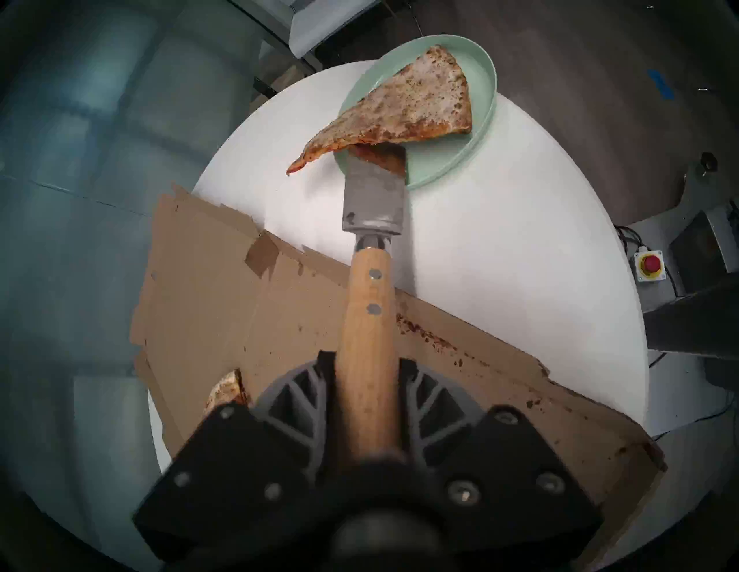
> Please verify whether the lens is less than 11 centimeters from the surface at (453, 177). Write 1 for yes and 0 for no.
0
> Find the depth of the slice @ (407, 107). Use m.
It's roughly 0.247 meters from the lens.
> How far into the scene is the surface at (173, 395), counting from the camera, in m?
Depth: 0.512 meters.
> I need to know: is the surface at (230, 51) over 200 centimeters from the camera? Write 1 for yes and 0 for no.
0
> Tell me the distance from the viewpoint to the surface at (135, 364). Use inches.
Close to 24.9 inches.
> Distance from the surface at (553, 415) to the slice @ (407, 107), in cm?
I'd say 27.8 centimeters.
